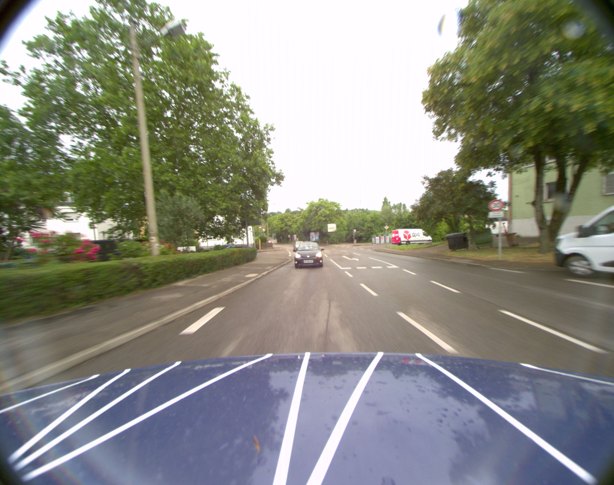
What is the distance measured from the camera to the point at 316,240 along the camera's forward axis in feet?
199

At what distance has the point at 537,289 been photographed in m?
6.14

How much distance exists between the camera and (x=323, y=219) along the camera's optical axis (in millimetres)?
52847

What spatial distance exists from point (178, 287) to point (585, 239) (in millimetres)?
13643

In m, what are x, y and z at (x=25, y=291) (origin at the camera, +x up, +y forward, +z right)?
(-0.94, 4.33, -5.68)

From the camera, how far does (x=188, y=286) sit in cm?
824

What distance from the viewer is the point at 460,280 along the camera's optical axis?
25.5 feet

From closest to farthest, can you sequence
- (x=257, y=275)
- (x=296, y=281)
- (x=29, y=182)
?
(x=296, y=281)
(x=257, y=275)
(x=29, y=182)

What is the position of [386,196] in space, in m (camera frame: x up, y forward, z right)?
(15.37, 68.56, 24.78)

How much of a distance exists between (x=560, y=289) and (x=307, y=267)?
10483 mm

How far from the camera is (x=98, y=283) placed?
5.53 meters

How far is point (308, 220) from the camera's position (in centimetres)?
5566

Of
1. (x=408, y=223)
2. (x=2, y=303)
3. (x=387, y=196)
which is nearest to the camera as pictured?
(x=2, y=303)

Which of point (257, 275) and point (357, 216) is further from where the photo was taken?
point (357, 216)

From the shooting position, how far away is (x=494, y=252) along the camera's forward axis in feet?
45.9

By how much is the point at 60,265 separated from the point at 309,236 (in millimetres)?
61091

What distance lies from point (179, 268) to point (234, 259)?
4.57m

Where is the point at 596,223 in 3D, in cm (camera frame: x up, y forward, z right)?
(64, 638, 852)

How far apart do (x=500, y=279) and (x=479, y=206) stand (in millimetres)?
7971

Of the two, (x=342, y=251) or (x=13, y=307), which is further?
(x=342, y=251)

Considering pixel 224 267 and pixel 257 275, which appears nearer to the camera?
pixel 257 275

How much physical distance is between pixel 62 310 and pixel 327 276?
26.6 ft

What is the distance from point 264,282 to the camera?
918 cm
